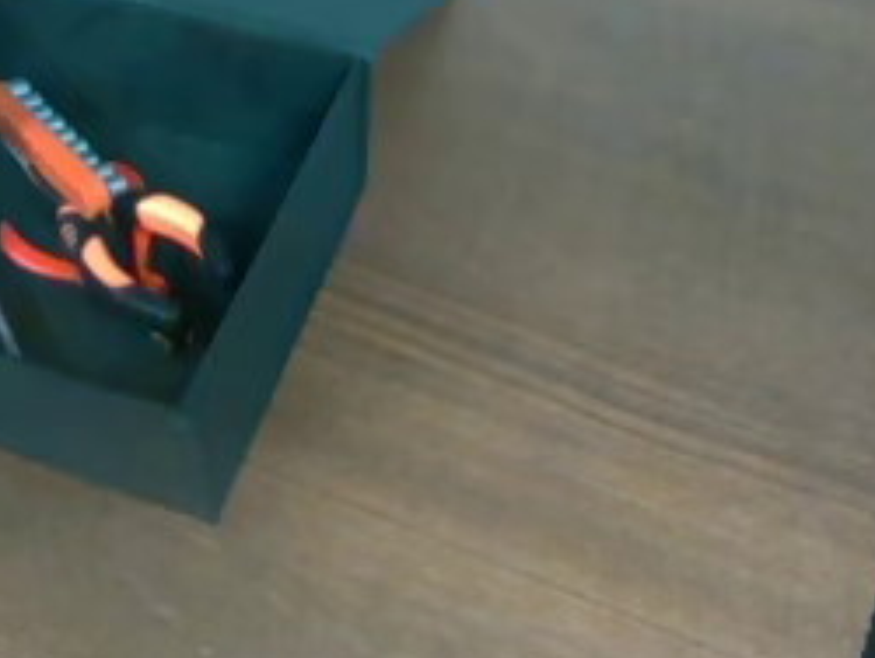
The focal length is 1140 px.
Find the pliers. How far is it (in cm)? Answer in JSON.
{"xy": [141, 257], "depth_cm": 47.8}
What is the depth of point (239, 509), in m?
0.430
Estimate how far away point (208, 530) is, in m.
0.424
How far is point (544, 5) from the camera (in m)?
0.621
